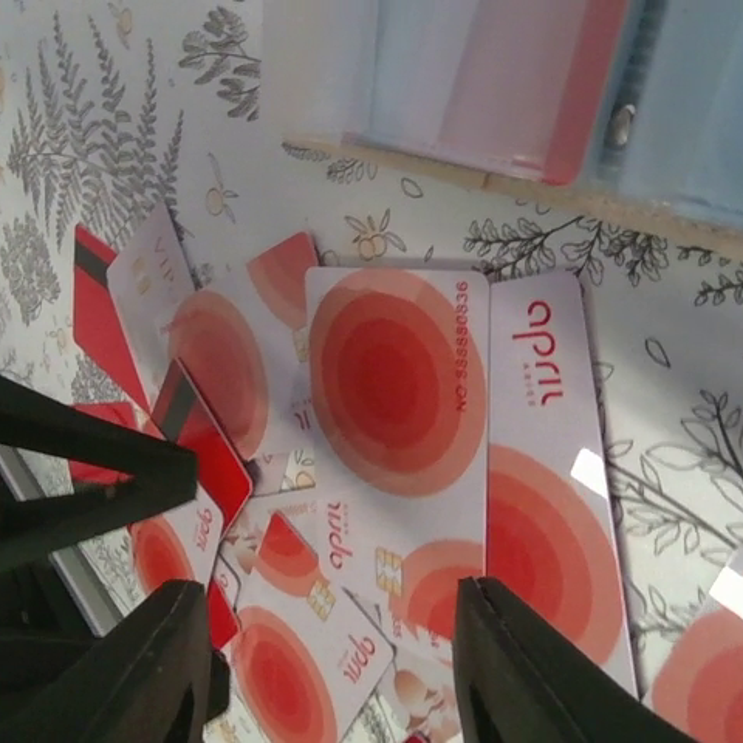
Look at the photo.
Suppose the red credit card at [184, 418] stays put and the white red-dot card at [398, 321] gets nudged toward it. Seen from the camera, does the white red-dot card at [398, 321] slide right or left? Answer in JSON.

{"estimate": "left"}

If the red credit card at [184, 418] and the white red-dot card at [398, 321] swapped places, would the red credit card at [184, 418] look bigger to the camera afterward? Answer in JSON.

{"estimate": "yes"}

To bring the white red-dot card at [398, 321] horizontally closer to the red credit card at [184, 418], is moving it leftward in the image the wrong way? Answer in JSON.

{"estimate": "no"}

